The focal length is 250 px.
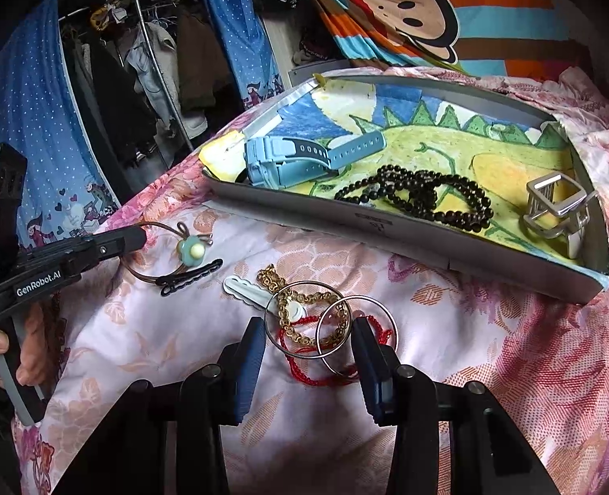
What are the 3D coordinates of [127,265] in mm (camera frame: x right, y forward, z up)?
(-156, 178, -14)

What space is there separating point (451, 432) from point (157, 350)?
16.9cm

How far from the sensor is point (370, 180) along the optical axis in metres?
0.19

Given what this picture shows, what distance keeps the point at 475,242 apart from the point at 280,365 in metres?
0.12

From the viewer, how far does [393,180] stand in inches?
7.03

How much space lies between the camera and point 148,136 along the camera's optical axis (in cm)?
75.9

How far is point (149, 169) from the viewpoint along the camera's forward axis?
3.500ft

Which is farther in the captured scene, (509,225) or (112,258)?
(112,258)

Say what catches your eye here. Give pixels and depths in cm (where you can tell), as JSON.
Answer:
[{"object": "matt plastic blue watch", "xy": [288, 161], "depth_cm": 18.2}, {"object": "woven floral bedspread", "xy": [506, 352], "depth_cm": 9.5}, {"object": "shiny gold chain", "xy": [304, 307]}, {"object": "matt grey tray", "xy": [385, 226], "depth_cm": 14.2}]

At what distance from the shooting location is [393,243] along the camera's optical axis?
0.15 m

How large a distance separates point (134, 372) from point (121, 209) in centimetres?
27.1

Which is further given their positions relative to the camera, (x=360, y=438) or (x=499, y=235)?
(x=499, y=235)

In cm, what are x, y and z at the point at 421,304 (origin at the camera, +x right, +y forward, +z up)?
(6.7, 12.8, -3.2)

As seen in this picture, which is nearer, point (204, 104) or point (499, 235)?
point (499, 235)

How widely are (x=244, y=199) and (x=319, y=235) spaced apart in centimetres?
7.9

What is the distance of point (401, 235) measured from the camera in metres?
0.14

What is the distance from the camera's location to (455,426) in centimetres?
5.1

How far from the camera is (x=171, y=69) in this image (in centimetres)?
71.3
